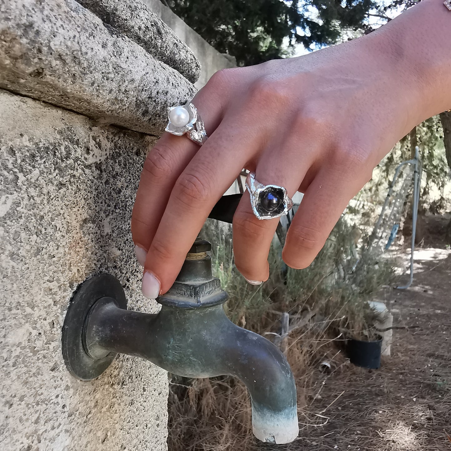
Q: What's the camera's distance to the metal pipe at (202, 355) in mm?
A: 277
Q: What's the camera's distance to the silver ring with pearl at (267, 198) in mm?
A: 242
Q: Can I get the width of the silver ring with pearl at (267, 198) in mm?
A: 22
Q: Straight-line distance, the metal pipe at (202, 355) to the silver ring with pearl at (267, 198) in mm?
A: 88
